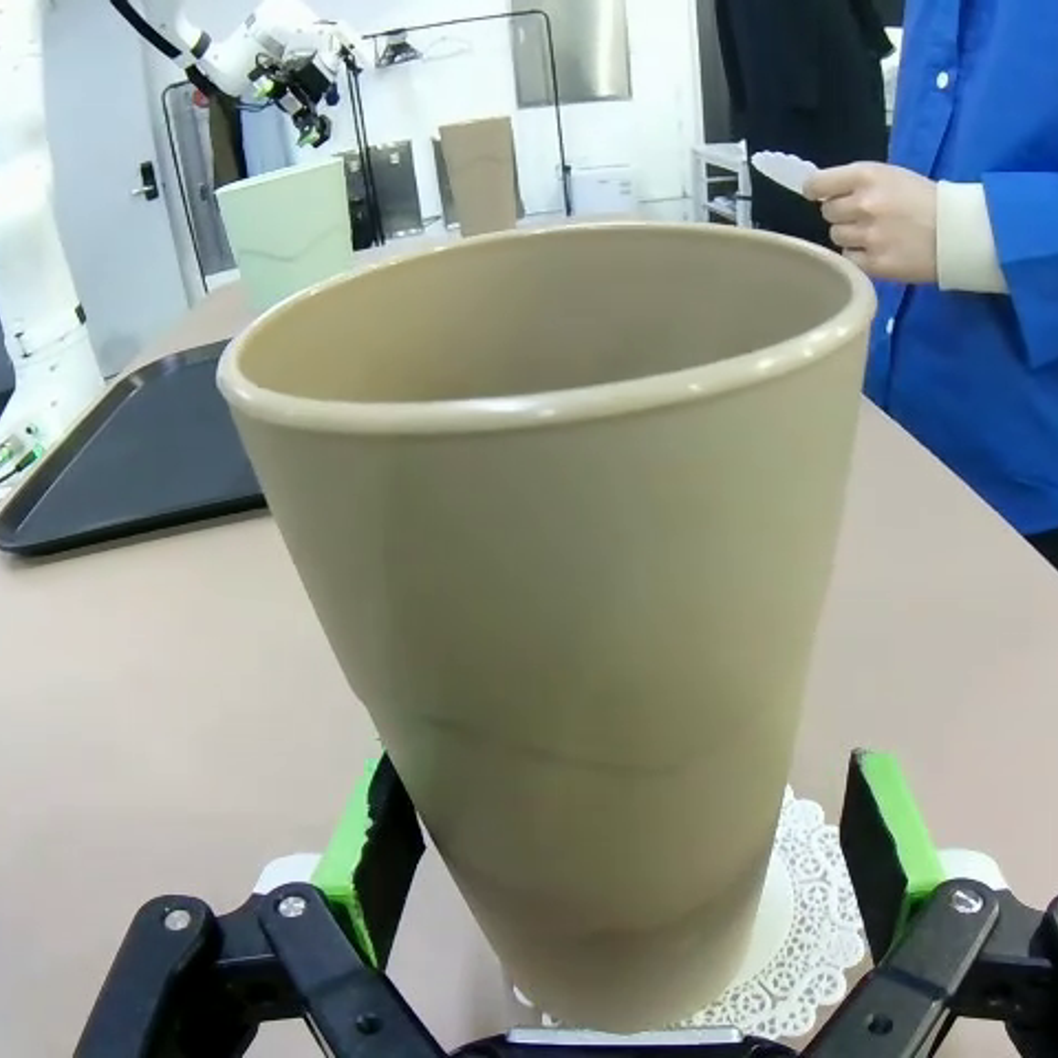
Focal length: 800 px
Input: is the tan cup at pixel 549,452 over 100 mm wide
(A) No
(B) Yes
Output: A
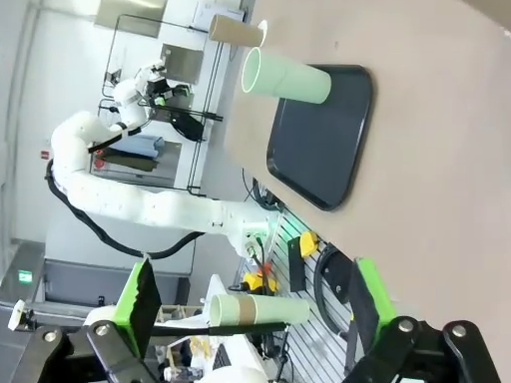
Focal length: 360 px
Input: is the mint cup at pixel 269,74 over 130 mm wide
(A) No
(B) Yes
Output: A
